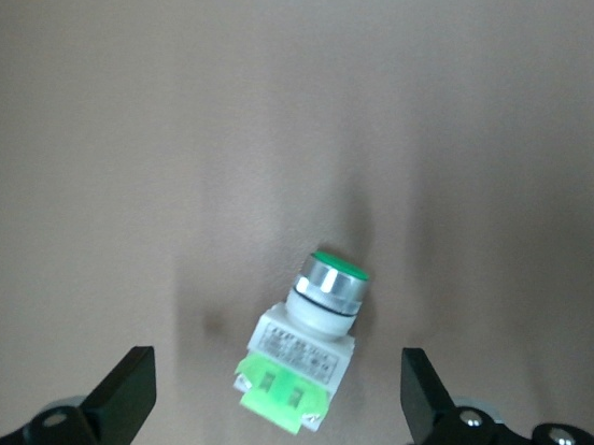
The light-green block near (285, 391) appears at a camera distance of 0.15 m.
